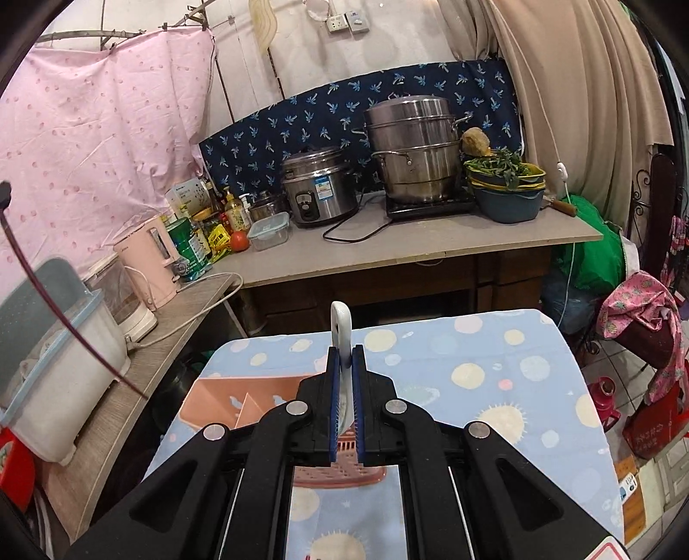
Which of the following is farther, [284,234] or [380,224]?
[284,234]

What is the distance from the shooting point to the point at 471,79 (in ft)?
2.369

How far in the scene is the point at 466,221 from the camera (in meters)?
0.691

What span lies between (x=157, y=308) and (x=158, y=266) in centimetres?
12.6

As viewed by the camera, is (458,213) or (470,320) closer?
(470,320)

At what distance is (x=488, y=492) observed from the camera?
0.138 ft

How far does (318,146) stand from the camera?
1.012 metres

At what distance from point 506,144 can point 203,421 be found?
1.173 meters

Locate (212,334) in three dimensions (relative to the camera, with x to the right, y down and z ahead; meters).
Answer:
(-0.419, 0.140, 0.751)

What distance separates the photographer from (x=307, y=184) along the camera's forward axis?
828mm

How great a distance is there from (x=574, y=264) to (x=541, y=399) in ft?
2.173

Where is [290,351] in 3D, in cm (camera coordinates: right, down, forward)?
(-10.5, 11.5, 48.0)

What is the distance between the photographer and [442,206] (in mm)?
727

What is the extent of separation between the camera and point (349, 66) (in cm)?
86.9

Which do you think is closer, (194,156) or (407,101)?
(407,101)

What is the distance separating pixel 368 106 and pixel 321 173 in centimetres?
39.3

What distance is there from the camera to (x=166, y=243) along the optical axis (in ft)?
2.113
